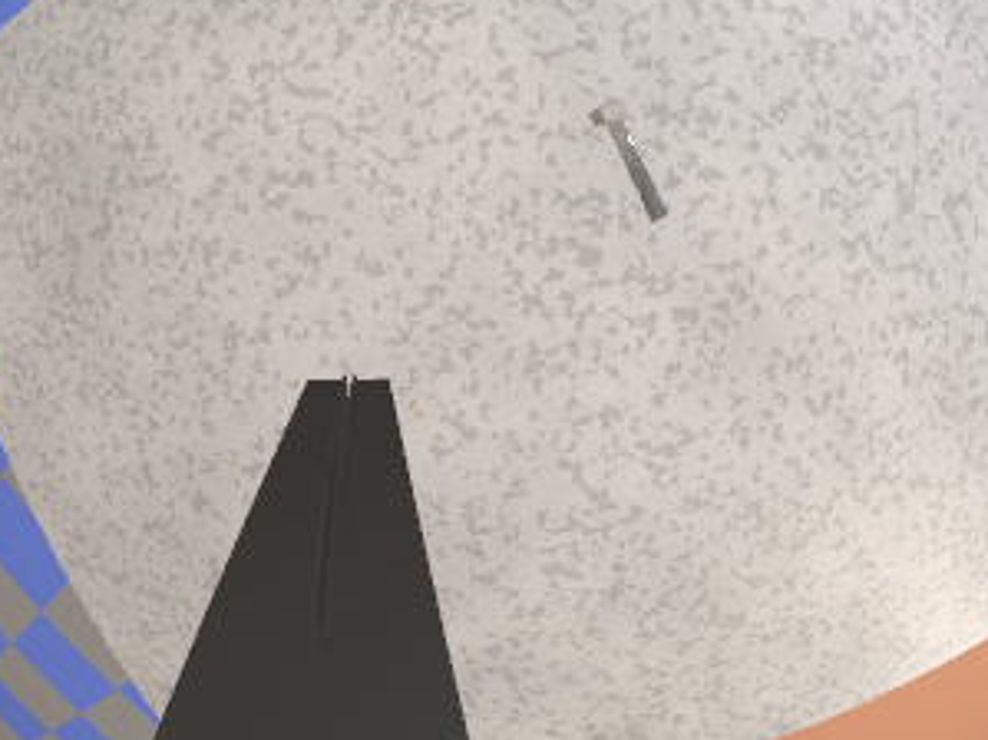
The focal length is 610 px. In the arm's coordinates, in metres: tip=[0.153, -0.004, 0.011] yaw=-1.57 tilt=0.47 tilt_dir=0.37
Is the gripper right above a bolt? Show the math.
Bolt: pixel (632, 156)
Going straight down, the gripper lands at: (437, 307)
Offset right in the image ≈ 0.055 m
Offset up in the image ≈ 0.042 m
Image right, in the arm's axes = (cos(yaw), sin(yaw)) = (cos(-1.57), sin(-1.57)) = (0.001, -1.000)
Image up, in the arm's axes = (-sin(yaw), cos(yaw)) = (1.000, 0.001)
Move = offset right × image right + offset up × image up = 0.055 × (0.001, -1.000) + 0.042 × (1.000, 0.001) = (0.042, -0.055) m
Goal = tip + move = (0.153, -0.004) + (0.042, -0.055) = (0.195, -0.059) m
Distance to move = √(0.042² + (-0.055)²) = 0.069 m
Lined up (within 0.02 m)? 0.069 ≥ 0.02, so no
